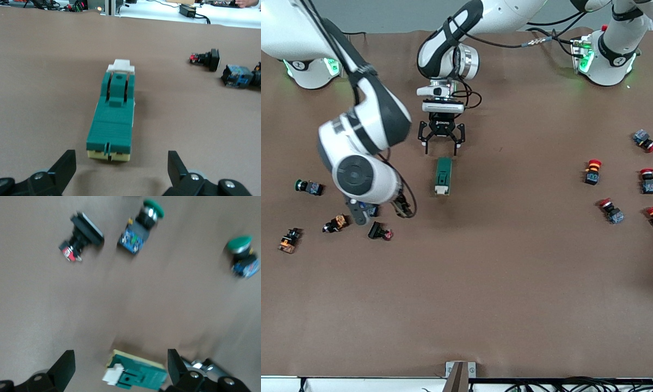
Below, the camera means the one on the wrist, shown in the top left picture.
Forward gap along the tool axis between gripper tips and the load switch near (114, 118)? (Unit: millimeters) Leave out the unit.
13
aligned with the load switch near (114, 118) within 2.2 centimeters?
No
